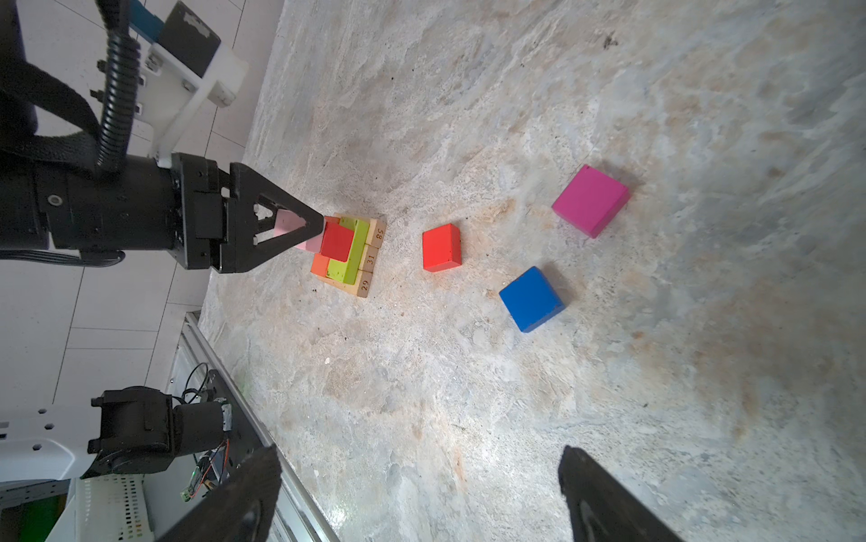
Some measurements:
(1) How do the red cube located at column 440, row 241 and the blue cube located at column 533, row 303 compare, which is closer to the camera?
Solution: The blue cube.
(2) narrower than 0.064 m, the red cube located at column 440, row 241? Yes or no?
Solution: Yes.
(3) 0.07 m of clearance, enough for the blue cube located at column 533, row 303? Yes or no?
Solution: Yes.
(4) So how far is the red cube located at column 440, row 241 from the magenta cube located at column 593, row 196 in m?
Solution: Approx. 0.110 m.
